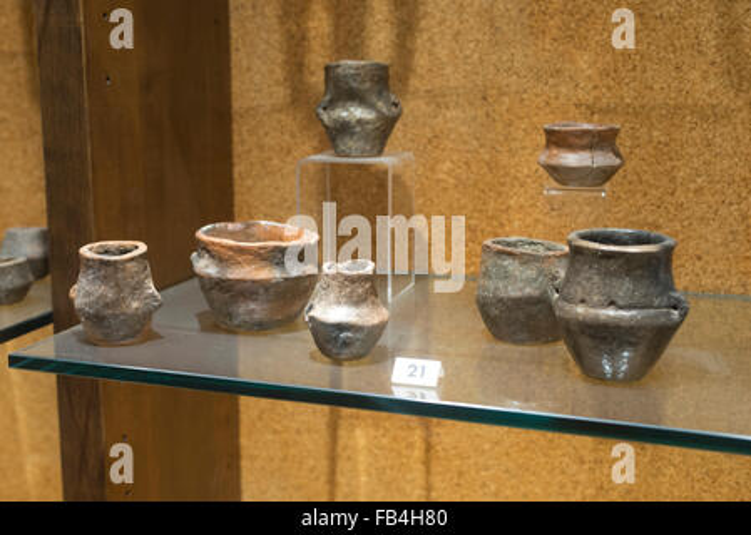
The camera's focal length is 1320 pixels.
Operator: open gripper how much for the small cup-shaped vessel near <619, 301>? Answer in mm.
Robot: 104 mm
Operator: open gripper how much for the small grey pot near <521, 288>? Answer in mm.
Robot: 80 mm
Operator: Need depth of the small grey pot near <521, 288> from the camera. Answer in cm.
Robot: 99.2 cm
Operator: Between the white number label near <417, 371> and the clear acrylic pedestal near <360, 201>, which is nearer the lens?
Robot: the white number label
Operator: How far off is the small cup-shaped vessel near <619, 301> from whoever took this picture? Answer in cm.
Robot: 90.3 cm
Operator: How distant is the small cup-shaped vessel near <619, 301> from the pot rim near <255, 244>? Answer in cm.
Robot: 28.8 cm
